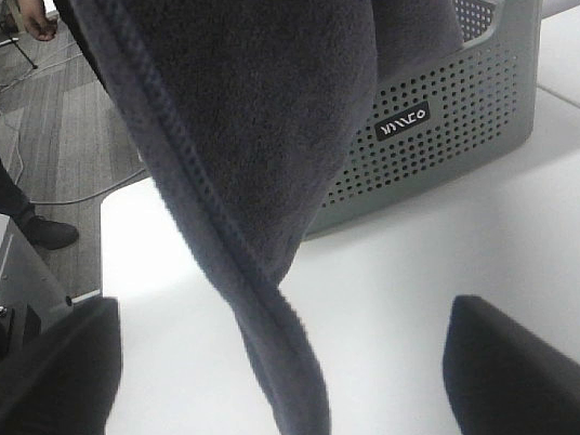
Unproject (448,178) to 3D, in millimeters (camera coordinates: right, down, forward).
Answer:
(171, -43, 585)

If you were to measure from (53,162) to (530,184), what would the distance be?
2151mm

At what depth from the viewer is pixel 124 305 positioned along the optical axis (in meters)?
0.572

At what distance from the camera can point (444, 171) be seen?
22.73 inches

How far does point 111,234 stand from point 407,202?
1.186ft

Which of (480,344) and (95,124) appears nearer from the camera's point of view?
(480,344)

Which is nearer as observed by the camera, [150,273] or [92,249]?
[150,273]

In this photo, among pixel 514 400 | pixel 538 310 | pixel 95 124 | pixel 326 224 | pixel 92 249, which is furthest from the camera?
pixel 95 124

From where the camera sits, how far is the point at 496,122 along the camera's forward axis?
0.561 metres

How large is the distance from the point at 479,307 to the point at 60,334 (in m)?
0.080

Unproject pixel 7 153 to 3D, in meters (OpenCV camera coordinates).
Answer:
(-1.307, -0.298, 2.494)

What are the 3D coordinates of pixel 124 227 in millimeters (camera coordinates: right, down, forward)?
(-206, 13, 677)

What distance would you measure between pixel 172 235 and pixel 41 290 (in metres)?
0.870

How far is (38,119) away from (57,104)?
14.3 centimetres

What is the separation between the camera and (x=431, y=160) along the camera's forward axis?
0.562 m

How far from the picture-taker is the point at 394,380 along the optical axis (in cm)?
42.9

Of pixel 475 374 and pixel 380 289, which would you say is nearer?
pixel 475 374

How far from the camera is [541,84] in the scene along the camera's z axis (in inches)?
26.52

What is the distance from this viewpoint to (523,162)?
1.900 feet

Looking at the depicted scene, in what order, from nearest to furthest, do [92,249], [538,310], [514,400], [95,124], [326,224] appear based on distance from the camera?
[514,400], [538,310], [326,224], [92,249], [95,124]

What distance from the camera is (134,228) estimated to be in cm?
67.0

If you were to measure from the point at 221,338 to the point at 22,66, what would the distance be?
351.2 centimetres

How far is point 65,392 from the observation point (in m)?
0.093
